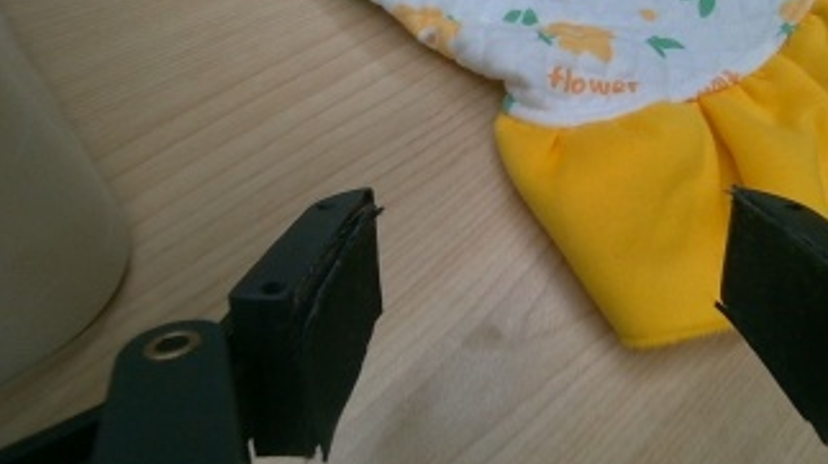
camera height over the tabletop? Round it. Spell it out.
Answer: fifteen centimetres
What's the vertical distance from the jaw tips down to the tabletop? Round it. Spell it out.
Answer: five centimetres
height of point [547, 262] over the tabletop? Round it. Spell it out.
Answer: zero centimetres
